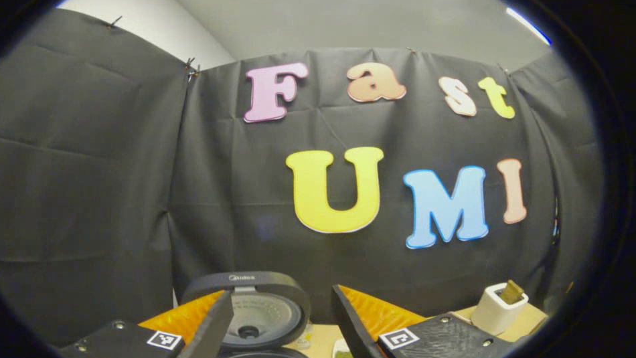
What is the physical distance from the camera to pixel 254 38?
227.1cm

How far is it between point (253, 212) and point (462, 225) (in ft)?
2.701

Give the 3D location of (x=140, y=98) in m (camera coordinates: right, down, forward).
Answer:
(-0.782, -0.437, 0.657)

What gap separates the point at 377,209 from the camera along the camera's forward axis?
0.723 metres

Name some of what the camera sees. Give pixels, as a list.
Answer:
- white box (496, 309)

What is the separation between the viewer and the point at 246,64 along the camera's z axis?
39.11 inches

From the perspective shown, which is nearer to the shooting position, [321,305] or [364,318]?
[364,318]

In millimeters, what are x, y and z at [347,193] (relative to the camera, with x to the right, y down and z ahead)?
(106, 59, 762)

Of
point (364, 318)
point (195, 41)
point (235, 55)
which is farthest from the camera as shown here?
point (235, 55)

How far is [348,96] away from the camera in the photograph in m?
0.860

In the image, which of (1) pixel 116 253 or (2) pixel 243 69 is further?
(2) pixel 243 69

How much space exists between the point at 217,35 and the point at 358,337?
3.421m

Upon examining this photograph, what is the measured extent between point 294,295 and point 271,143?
670 mm

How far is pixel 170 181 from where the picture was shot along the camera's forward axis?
0.817 m

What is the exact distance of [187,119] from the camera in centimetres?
90.9

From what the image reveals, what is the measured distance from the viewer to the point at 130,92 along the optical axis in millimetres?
590

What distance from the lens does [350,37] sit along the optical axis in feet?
7.164

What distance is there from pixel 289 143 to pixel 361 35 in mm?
2419
